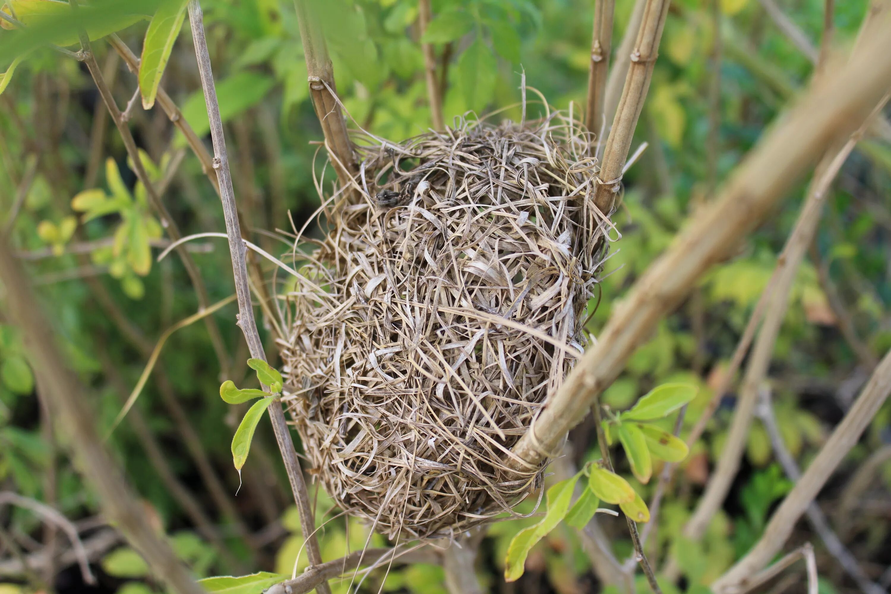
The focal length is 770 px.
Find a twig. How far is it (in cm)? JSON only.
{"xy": [154, 195], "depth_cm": 27.7}
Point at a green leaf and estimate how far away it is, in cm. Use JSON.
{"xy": [540, 528], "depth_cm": 20.7}
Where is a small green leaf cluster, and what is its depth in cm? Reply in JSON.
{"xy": [130, 225], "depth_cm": 33.0}
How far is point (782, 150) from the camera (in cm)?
14.2
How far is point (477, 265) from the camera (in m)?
0.223
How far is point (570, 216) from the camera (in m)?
0.230
